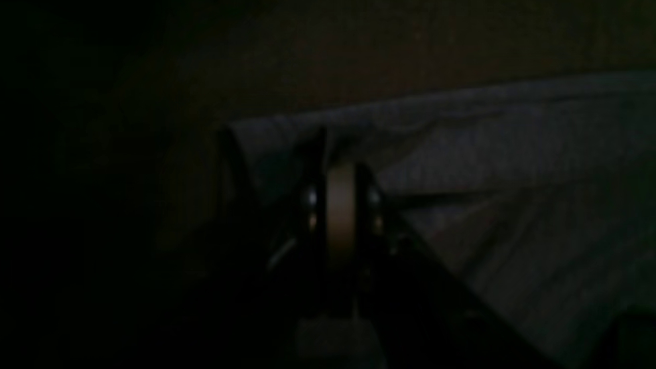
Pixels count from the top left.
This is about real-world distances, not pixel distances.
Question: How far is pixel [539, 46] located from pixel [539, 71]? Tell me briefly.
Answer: roughly 11 mm

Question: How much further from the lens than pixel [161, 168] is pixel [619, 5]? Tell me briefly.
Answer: About 27 mm further away.

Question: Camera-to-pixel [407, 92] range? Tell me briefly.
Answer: About 148 mm from the camera.

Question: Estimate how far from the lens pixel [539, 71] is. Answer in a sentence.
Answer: It's roughly 160 mm from the lens.

